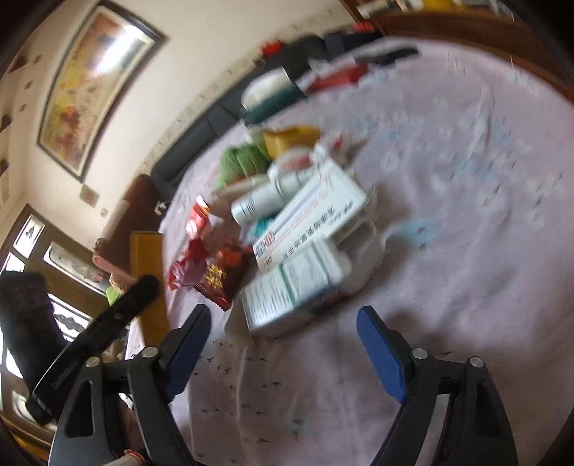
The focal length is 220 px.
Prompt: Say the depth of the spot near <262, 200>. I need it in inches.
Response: 8.7 inches

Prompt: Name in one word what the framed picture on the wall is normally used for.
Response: Decoration

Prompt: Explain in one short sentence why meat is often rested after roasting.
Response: Resting lets the juices settle back into the meat so it stays moist when cut.

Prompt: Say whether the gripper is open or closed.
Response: The gripper is open.

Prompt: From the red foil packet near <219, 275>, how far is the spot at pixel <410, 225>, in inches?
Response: 7.1 inches

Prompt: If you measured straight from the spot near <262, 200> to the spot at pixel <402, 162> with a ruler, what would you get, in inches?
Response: 5.7 inches

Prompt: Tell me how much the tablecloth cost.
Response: I can't tell what the tablecloth cost from the photo.

